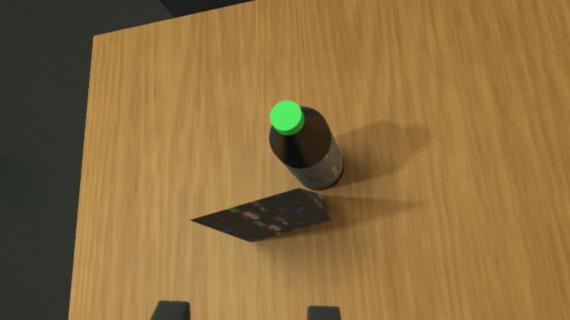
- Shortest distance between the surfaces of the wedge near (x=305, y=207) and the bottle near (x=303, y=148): 6 mm
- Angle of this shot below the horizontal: 67°
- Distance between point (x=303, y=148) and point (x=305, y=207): 64 mm
